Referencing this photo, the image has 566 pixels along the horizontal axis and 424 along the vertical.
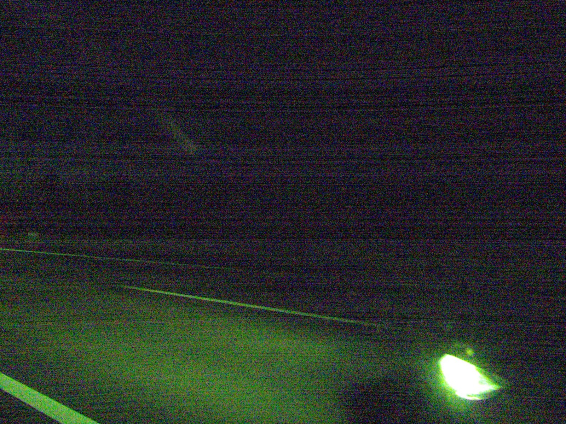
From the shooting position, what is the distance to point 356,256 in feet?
44.5

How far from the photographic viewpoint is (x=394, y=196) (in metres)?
43.1

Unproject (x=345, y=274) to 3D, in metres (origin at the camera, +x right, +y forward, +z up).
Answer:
(1.89, 10.48, -1.82)

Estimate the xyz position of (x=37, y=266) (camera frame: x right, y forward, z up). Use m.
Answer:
(-8.61, 12.06, -1.83)

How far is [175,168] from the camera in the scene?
44662mm

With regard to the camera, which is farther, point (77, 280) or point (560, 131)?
point (560, 131)

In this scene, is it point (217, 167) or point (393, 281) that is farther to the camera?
point (217, 167)

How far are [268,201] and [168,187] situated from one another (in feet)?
43.4

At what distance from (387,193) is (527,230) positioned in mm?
21931

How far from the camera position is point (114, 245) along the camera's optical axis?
21633 millimetres

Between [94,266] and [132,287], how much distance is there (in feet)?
16.5

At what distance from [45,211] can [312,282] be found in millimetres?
58602

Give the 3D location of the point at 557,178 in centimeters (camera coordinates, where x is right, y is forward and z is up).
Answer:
(1582, 2021, 183)

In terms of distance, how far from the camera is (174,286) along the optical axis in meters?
8.34

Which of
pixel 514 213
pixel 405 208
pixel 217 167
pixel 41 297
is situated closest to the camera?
pixel 41 297

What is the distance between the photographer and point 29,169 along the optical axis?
7709cm

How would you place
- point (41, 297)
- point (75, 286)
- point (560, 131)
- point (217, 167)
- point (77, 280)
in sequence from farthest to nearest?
1. point (217, 167)
2. point (560, 131)
3. point (77, 280)
4. point (75, 286)
5. point (41, 297)

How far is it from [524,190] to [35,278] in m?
25.3

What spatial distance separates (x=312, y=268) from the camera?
12.0 m

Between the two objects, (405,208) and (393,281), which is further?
(405,208)

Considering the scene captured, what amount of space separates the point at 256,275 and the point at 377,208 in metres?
35.5

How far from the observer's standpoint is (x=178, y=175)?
44201 mm

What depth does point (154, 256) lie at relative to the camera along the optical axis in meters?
15.9
